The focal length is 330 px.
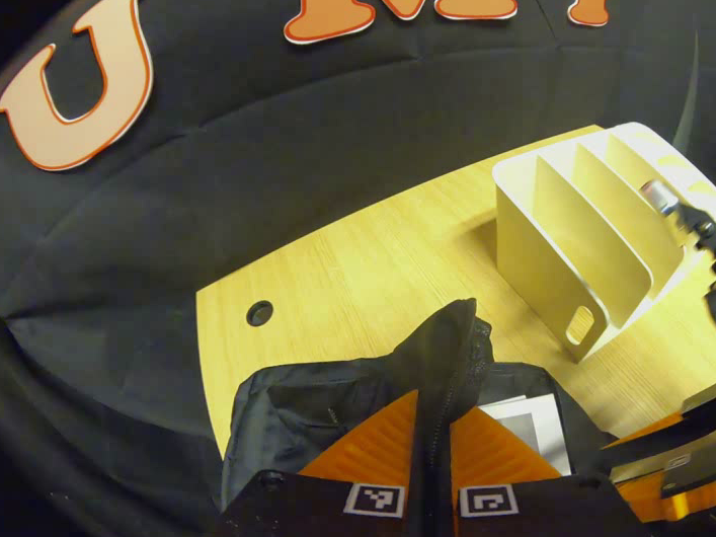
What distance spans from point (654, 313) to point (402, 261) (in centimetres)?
42.3

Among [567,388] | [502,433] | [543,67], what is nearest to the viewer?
[502,433]

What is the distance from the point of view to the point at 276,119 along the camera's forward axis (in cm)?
41.9

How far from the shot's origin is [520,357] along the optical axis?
0.368m

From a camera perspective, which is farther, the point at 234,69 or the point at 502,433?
the point at 234,69

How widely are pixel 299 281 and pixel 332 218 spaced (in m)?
0.159

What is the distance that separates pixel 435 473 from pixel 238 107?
48.4 cm

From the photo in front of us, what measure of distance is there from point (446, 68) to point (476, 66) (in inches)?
2.39

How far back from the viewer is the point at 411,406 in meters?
0.121

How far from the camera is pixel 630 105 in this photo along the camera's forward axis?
1.854ft

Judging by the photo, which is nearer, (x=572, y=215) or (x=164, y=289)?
(x=572, y=215)

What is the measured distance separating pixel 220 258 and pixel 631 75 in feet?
3.620

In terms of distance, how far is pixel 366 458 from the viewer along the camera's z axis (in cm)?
8.7

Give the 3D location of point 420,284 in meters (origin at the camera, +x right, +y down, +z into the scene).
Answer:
(0.097, 0.028, 0.493)

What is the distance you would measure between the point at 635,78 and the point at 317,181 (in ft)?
2.898

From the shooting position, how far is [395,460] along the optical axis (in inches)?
3.35

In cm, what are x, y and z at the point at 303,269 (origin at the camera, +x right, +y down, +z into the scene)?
(-10.2, 0.1, 59.3)

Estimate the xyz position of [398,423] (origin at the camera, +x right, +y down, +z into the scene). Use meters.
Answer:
(0.013, 0.066, 0.109)

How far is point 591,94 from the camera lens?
0.517 m

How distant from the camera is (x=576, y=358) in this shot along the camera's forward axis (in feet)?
1.093

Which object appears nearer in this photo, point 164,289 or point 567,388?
point 567,388

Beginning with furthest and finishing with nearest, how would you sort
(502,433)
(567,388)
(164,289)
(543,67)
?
1. (164,289)
2. (543,67)
3. (567,388)
4. (502,433)

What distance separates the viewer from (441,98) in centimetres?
46.8
